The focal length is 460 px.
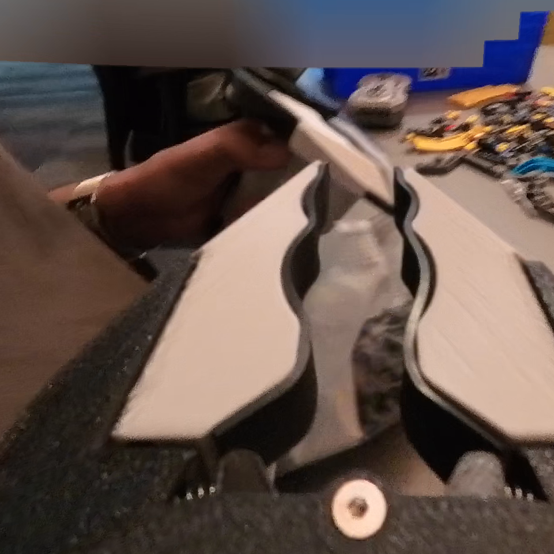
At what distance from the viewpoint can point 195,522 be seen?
0.189ft

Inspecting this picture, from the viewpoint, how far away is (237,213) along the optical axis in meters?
0.30

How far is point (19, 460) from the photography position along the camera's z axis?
72 millimetres

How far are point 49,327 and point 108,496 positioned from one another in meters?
0.17

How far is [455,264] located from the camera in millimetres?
89

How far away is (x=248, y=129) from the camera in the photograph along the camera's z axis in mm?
259

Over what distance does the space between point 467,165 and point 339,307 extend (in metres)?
0.29

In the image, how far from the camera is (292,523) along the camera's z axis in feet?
0.18

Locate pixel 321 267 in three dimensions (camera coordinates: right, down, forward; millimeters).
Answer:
(23, -6, 213)

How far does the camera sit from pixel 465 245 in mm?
93

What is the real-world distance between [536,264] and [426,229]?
2.5 cm

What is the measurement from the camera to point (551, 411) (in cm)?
6.3

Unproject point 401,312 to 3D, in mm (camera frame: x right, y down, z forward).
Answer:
(58, 15, 205)

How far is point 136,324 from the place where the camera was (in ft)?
0.29

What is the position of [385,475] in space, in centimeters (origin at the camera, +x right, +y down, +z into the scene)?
(5.3, 9.0, 22.3)
